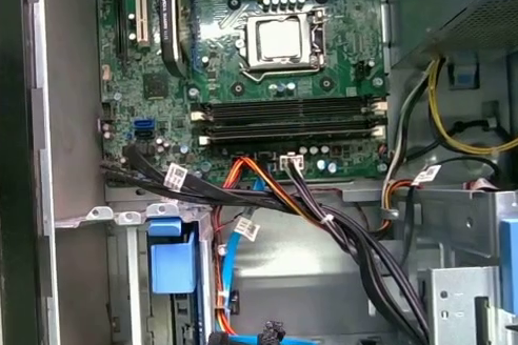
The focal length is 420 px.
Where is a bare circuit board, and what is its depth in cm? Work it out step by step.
Pixel: (241, 35)
Edge pixels: (100, 56), (382, 56)
Apparent size = 382 - 100 = 282 px
Actual size ≈ 24.4 cm
Distance from the camera = focal length · actual size / apparent size = 420 · 24.4 / 282 = 36.3 cm
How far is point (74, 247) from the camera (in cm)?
29.9
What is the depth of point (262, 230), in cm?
37.5
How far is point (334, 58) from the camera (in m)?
0.354
